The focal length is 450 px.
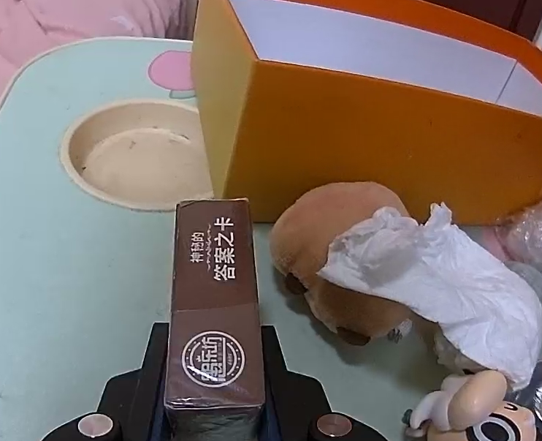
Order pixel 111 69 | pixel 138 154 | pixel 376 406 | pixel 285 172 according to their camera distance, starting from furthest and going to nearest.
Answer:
1. pixel 111 69
2. pixel 138 154
3. pixel 285 172
4. pixel 376 406

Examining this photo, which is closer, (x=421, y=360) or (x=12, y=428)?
(x=12, y=428)

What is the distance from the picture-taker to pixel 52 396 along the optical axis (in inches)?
4.22

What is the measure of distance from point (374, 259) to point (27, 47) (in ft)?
1.537

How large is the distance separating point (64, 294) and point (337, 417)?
0.095m

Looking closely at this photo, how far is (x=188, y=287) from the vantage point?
0.100m

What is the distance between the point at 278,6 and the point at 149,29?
0.404 m

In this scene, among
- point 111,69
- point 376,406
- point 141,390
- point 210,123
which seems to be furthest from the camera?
point 111,69

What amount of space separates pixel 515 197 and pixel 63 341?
19.7 cm

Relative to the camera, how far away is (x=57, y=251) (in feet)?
0.466

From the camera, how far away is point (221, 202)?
0.380ft

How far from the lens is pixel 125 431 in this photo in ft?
0.248

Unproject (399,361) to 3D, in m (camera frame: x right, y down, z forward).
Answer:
(0.045, 0.048, 0.145)

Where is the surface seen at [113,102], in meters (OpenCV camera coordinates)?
(-0.078, -0.060, 0.211)

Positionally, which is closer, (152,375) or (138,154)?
(152,375)

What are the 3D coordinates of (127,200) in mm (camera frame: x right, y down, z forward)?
(-55, -8, 166)

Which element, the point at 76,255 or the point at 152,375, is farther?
the point at 76,255

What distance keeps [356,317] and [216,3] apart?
0.422 feet

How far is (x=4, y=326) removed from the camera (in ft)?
0.383

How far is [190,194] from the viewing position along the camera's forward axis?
0.191 meters

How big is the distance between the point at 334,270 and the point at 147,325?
0.195 feet

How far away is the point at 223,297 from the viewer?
99mm

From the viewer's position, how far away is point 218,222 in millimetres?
112
